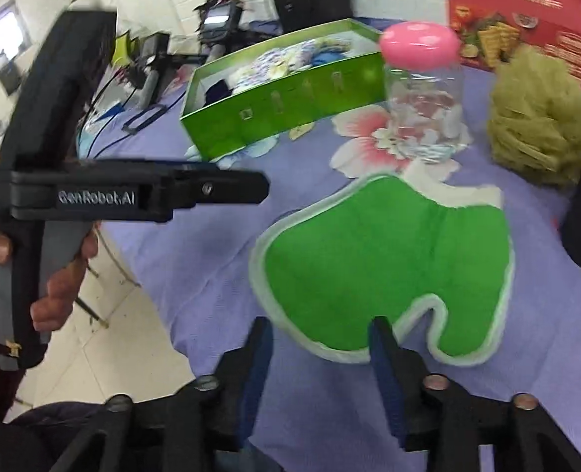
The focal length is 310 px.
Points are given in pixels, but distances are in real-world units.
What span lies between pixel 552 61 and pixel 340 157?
0.232 metres

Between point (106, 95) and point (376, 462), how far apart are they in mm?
957

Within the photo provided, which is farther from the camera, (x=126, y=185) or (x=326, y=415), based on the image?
(x=326, y=415)

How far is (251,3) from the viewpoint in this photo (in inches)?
28.62

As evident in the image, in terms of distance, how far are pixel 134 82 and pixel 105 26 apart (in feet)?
2.276

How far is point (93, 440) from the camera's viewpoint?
53 mm

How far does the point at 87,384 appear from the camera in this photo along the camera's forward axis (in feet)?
2.990

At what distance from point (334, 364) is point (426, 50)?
238 mm

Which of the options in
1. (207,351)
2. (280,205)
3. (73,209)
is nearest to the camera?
(73,209)

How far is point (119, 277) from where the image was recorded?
3.739ft

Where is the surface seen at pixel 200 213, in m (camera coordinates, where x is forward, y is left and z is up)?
(0.301, 0.092, 0.023)

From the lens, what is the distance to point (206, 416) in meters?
0.068

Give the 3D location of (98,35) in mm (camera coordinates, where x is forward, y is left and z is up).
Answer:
(102, 96, 97)

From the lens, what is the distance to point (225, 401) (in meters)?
0.073

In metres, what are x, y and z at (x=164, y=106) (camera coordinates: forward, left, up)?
(0.572, 0.274, 0.275)

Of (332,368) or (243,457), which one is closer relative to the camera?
(332,368)

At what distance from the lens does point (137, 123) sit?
57.5cm

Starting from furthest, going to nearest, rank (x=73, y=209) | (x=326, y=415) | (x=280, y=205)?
(x=280, y=205), (x=326, y=415), (x=73, y=209)

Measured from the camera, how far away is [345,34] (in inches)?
17.67

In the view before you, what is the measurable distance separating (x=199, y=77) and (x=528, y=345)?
0.572m

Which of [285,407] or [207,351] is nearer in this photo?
[285,407]

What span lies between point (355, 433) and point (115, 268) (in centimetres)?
129.9

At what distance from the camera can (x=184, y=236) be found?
11.52 inches
